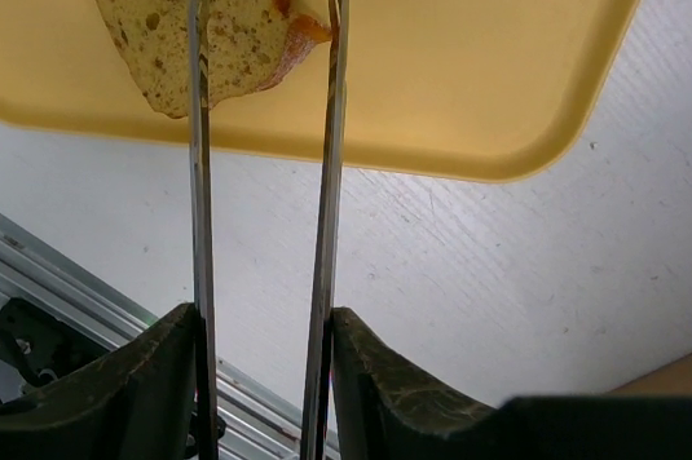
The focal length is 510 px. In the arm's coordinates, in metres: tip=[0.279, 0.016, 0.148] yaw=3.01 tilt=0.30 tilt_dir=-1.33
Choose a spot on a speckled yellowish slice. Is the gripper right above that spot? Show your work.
Speckled yellowish slice: pixel (157, 23)
Where the gripper would land: (304, 143)
Offset right in the picture ≈ -0.061 m
Offset up in the picture ≈ 0.060 m
Picture right, in the arm's axes = (cos(yaw), sin(yaw)) = (cos(3.01), sin(3.01)) = (-0.991, 0.131)
Picture up, in the arm's axes = (-sin(yaw), cos(yaw)) = (-0.131, -0.991)
Move = offset right × picture right + offset up × picture up = -0.061 × (-0.991, 0.131) + 0.060 × (-0.131, -0.991) = (0.053, -0.067) m
New position = tip + move = (0.279, 0.016) + (0.053, -0.067) = (0.332, -0.051) m
Distance to move = √(0.053² + (-0.067)²) = 0.085 m
Lined up (within 0.02 m)? 0.085 ≥ 0.02, so no
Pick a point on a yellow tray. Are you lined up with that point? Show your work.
Yellow tray: pixel (461, 62)
Where the gripper would land: (304, 143)
Offset right in the picture ≈ 0.070 m
Offset up in the picture ≈ 0.043 m
Picture right, in the arm's axes = (cos(yaw), sin(yaw)) = (cos(3.01), sin(3.01)) = (-0.991, 0.131)
Picture up, in the arm's axes = (-sin(yaw), cos(yaw)) = (-0.131, -0.991)
Move = offset right × picture right + offset up × picture up = 0.070 × (-0.991, 0.131) + 0.043 × (-0.131, -0.991) = (-0.075, -0.033) m
New position = tip + move = (0.279, 0.016) + (-0.075, -0.033) = (0.204, -0.017) m
Distance to move = √((-0.075)² + (-0.033)²) = 0.082 m
Lined up (within 0.02 m)? 0.082 ≥ 0.02, so no
